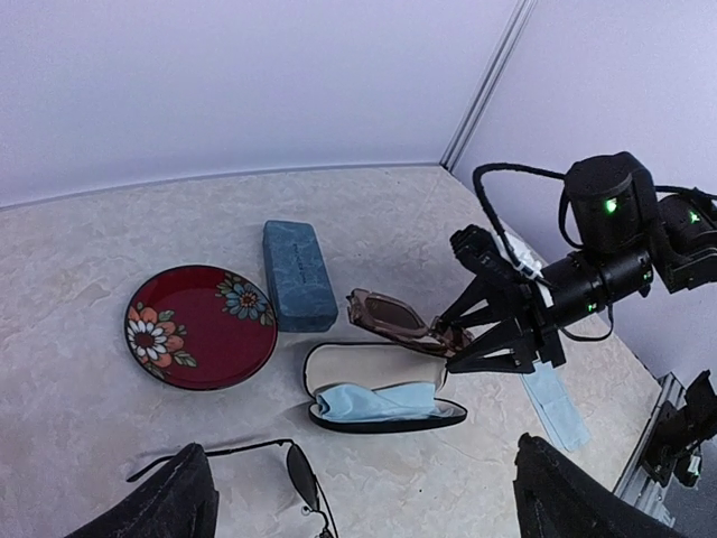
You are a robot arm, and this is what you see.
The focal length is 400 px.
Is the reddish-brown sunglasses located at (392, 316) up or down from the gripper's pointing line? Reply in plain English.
For pointing at the reddish-brown sunglasses located at (392, 316), the required vertical shift in the gripper frame is down.
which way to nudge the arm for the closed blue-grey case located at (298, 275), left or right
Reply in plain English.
Compared with the jaws, the closed blue-grey case located at (298, 275) is off to the left.
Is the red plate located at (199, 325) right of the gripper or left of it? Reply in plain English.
To center on the red plate located at (199, 325), the arm must translate left.
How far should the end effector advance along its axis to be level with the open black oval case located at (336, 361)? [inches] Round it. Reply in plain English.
The forward offset of the open black oval case located at (336, 361) from the gripper's fingertips along the gripper's pointing direction is 10 in.
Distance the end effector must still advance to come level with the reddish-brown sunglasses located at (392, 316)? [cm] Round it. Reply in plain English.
The approach depth from the fingertips to the reddish-brown sunglasses located at (392, 316) is about 21 cm.
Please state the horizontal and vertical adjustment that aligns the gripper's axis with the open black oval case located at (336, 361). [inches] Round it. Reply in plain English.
To line the gripper up with the open black oval case located at (336, 361) in its own frame, it should move 1 in to the left and 7 in down.
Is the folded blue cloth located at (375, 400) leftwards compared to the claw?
no
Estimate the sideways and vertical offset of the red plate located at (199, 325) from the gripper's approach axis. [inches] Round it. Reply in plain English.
Aligning the claw with the red plate located at (199, 325) in the gripper's frame takes 7 in to the left and 5 in down.
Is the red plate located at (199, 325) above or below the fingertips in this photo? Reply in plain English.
In the photo, the red plate located at (199, 325) is above the fingertips.
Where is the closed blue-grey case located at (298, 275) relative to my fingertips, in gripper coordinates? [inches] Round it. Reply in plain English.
Measured from the fingertips in gripper coordinates, the closed blue-grey case located at (298, 275) lies 3 in to the left, 5 in down and 13 in forward.
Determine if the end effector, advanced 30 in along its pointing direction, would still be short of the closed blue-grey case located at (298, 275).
no
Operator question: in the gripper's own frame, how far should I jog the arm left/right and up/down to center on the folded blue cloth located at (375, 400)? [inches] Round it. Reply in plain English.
The in-plane displacement from the gripper axis to the folded blue cloth located at (375, 400) amounts to 1 in to the right and 8 in down.
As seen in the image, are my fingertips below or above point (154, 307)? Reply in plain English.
In the image, the fingertips are below point (154, 307).
